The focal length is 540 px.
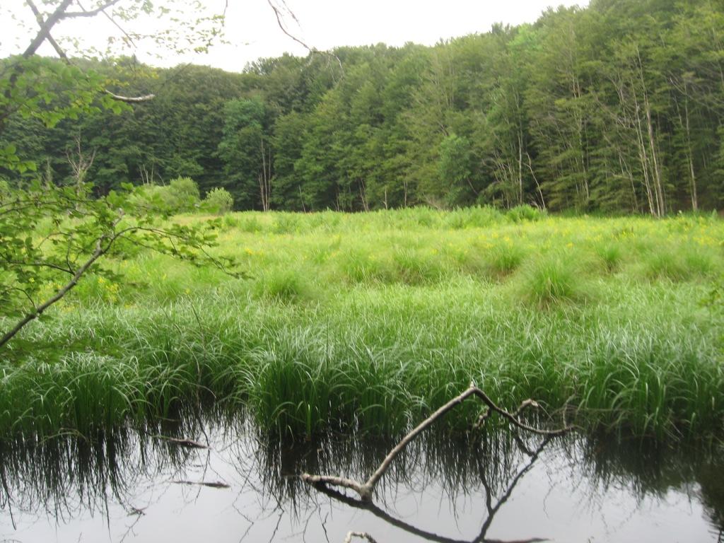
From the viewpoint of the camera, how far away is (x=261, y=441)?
3684 mm

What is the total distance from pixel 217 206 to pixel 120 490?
189 centimetres

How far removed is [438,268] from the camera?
7.95 m

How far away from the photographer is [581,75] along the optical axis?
24.0 m

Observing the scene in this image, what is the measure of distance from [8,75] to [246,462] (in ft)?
8.23

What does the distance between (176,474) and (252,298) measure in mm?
3010

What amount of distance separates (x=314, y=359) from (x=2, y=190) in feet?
7.10

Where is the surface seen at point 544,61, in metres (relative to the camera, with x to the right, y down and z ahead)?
(8.45, -9.69, 24.88)

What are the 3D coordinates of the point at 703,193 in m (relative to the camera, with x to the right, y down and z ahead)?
(13.41, -3.06, 21.11)

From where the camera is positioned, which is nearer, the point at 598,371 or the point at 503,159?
the point at 598,371

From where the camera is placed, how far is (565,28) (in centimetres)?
2483

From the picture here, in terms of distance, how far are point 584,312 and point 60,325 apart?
15.7ft

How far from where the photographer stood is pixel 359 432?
3.73 meters

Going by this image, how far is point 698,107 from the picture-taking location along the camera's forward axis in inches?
798

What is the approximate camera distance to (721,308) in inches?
164

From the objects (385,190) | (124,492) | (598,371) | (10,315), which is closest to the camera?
(10,315)

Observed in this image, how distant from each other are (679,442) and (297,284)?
13.8 ft

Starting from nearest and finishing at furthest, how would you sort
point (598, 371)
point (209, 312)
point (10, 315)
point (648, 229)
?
point (10, 315) → point (598, 371) → point (209, 312) → point (648, 229)

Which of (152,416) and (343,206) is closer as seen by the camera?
(152,416)

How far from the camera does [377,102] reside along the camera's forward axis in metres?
35.2

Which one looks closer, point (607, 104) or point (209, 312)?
point (209, 312)

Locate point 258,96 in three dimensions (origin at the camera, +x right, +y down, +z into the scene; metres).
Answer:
(-7.36, -12.44, 38.25)

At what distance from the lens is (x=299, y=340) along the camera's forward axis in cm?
405
